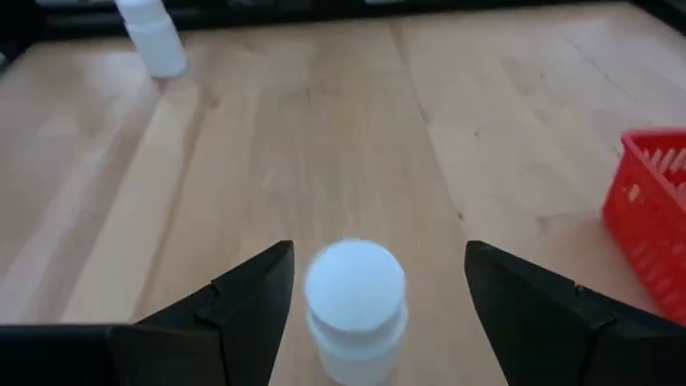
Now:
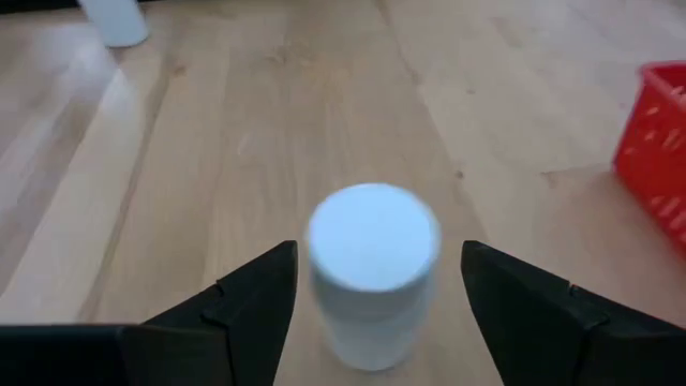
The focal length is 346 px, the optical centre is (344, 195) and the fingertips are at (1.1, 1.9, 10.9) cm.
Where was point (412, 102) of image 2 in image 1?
[421, 142]
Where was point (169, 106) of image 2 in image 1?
[205, 138]
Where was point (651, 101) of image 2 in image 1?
[631, 165]
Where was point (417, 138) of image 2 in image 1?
[424, 178]
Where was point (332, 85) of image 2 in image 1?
[350, 122]
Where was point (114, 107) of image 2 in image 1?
[157, 137]
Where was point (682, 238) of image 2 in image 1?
[656, 290]
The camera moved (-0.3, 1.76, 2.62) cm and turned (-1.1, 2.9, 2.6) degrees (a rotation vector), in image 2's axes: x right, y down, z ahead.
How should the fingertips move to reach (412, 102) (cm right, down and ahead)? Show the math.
Same point in image 1: (421, 142)
Lens distortion: small
Without the rotation = (421, 142) rotated by (1.1, -2.9, -2.6) degrees = (400, 133)
Disparity in y = 133 - 102 = 31 px
Pixels from centre = 133 - 195 = -62 px
Depth = (focal length * move down - pixels from centre * move ahead) / disparity = (346 * 1.76 - (-62) * 2.62) / 31 = (608.96 - (-162.44)) / 31 = 771.4 / 31 = 24.9 cm
Right of the camera = (x - centre x) * depth / focal length = (412 - 344) * 24.9 / 346 = 4.9 cm
Down from the camera = (y - centre y) * depth / focal length = (102 - 195) * 24.9 / 346 = -6.7 cm
Offset = (right, down, depth) - fingertips = (4.9, -6.7, 24.9) - (1.1, 1.9, 10.9) = (3.8, -8.6, 14.0) cm
Is that point where the fingertips would close? no
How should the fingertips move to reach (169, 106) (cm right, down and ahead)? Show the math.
Same point in image 1: (205, 138)
Lens distortion: small
Without the rotation = (205, 138) rotated by (1.1, -2.9, -2.6) degrees = (181, 137)
Disparity in y = 137 - 106 = 31 px
Pixels from centre = 137 - 195 = -58 px
Depth = (focal length * move down - pixels from centre * move ahead) / disparity = (346 * 1.76 - (-58) * 2.62) / 31 = (608.96 - (-151.96)) / 31 = 760.92 / 31 = 24.5 cm
Right of the camera = (x - centre x) * depth / focal length = (169 - 344) * 24.5 / 346 = -12.4 cm
Down from the camera = (y - centre y) * depth / focal length = (106 - 195) * 24.5 / 346 = -6.3 cm
Offset = (right, down, depth) - fingertips = (-12.4, -6.3, 24.5) - (1.1, 1.9, 10.9) = (-13.5, -8.2, 13.6) cm
Is that point where the fingertips would close? no
